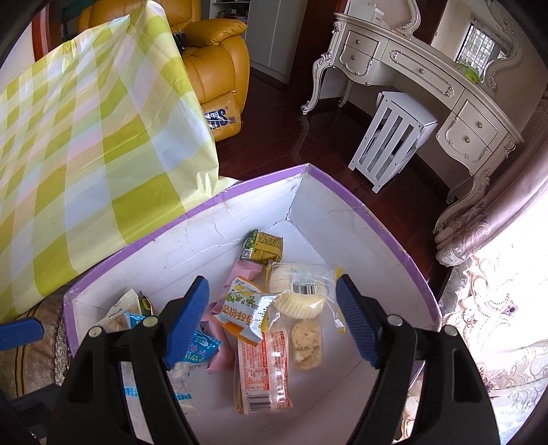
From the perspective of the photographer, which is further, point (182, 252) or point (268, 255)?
point (268, 255)

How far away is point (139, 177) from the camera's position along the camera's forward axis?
0.16 meters

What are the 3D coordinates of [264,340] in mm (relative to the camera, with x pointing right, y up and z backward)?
(-9, -118, -193)

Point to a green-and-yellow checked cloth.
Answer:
(96,144)

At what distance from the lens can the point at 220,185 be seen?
17.3 centimetres

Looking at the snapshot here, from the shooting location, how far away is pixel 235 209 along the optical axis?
21.8cm

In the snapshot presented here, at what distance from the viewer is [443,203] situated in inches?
45.42

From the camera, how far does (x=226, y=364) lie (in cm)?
19.7

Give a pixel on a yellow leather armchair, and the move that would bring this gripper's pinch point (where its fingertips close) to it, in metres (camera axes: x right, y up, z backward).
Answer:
(212, 62), offset (-0.266, 0.758, -0.568)

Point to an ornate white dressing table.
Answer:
(428, 82)

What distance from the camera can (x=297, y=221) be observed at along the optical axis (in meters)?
0.31

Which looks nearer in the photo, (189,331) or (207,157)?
(189,331)

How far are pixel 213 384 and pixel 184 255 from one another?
0.16 m

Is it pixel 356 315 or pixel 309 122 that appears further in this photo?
pixel 309 122

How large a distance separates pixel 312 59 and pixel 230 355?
159.7 cm

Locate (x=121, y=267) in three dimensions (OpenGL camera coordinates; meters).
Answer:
(-0.141, -0.039, -0.157)

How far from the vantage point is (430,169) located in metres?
1.19

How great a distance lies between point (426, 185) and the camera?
1.21 m

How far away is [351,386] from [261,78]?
2.16 m

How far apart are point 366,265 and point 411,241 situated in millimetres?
928

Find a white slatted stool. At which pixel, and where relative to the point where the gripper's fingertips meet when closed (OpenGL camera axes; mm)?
(394, 137), offset (551, 438, -656)
